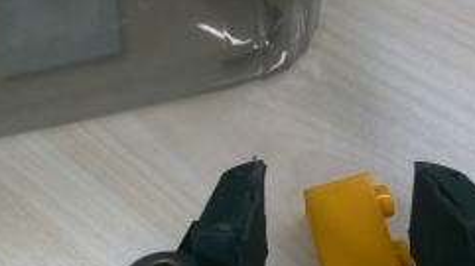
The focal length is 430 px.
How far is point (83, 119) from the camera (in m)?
0.16
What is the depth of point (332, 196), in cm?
11.8
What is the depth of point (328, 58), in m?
0.17
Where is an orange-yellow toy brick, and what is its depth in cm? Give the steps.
Location: (365, 261)
Endpoints: (316, 249), (386, 229)
Size in pixels = √((386 - 316)² + (249 - 229)²) = 73 px
True size ≈ 1.9 cm
Distance from the camera = focal length · true size / size in pixels = 430 · 1.9 / 73 = 11.2 cm
